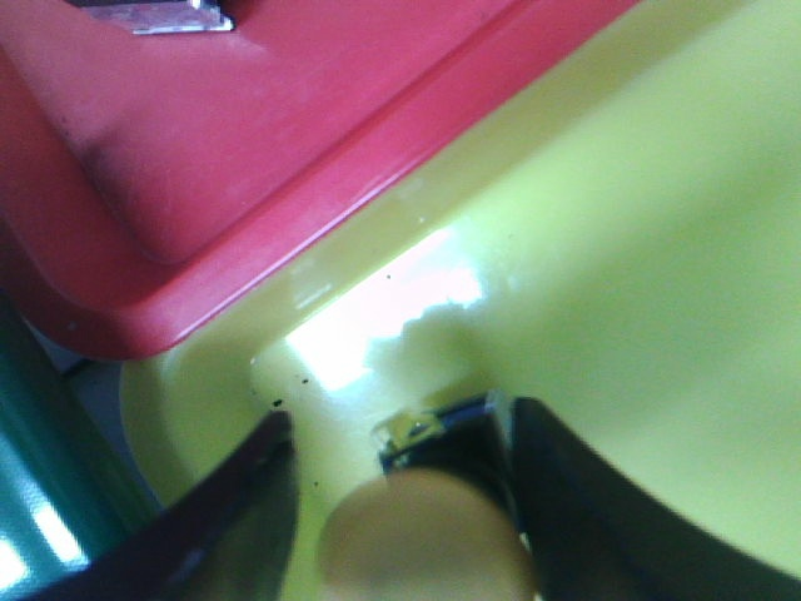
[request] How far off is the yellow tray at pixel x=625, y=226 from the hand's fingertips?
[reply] Around 8.9cm
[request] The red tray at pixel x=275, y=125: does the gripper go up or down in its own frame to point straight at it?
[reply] Up
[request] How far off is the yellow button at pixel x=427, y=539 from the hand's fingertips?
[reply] Around 1.9cm
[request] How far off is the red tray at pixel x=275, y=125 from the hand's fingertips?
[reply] Around 10.9cm
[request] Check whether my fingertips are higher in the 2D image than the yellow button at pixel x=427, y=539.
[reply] Yes
